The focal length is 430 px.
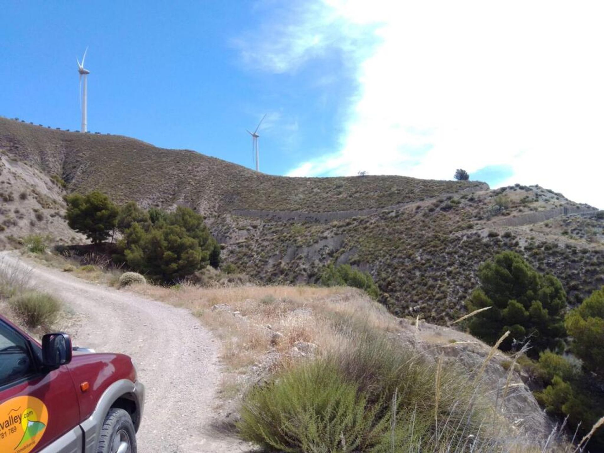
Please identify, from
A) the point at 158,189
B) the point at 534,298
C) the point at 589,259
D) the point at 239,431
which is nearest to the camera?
the point at 239,431

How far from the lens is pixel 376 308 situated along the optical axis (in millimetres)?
14141

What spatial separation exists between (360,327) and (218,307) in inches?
259

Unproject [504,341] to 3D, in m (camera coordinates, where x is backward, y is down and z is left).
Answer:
(-21.88, 5.92, -10.40)

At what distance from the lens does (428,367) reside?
403cm

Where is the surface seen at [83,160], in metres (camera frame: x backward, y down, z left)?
(-67.38, -10.37, 34.53)

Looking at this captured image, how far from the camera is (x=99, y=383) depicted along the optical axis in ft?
9.89

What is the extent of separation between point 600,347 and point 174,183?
59.6 metres

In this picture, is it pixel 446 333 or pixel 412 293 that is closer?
pixel 446 333

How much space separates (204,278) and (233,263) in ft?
48.8

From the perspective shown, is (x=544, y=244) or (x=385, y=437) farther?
(x=544, y=244)

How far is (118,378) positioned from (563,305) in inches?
1017

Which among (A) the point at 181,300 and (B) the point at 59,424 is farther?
(A) the point at 181,300

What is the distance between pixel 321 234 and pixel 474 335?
2628 cm

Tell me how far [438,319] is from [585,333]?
1442cm

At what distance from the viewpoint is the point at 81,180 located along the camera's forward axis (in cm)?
6253

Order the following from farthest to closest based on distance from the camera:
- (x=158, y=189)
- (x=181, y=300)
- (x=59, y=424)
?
(x=158, y=189) > (x=181, y=300) > (x=59, y=424)

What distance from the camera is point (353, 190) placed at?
2224 inches

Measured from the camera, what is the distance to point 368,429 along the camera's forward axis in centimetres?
342

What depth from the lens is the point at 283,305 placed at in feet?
38.6

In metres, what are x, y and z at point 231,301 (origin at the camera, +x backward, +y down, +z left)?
(-12.83, 2.25, 2.12)

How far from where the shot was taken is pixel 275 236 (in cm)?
4997

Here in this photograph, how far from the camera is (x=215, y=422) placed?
493 centimetres
